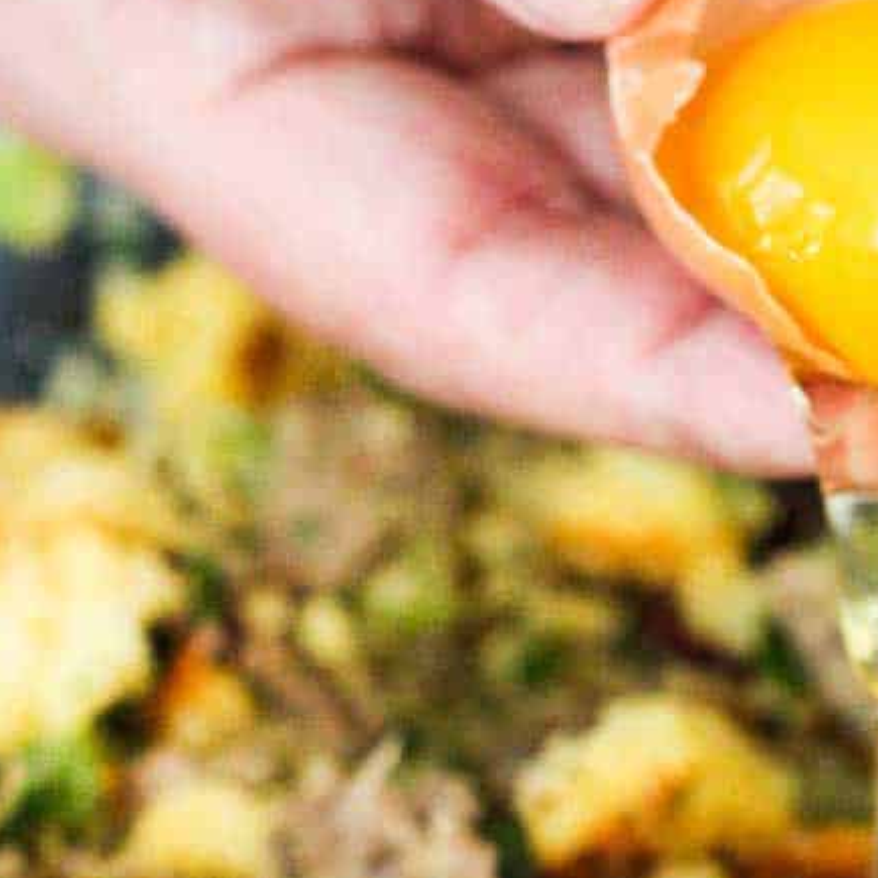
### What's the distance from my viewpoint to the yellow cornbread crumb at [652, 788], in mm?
475

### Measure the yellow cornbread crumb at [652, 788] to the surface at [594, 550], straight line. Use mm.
57

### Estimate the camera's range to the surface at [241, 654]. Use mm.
501

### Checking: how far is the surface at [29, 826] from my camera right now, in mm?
483

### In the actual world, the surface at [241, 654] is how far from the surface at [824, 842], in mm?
67

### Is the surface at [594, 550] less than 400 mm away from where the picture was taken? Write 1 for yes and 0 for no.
0

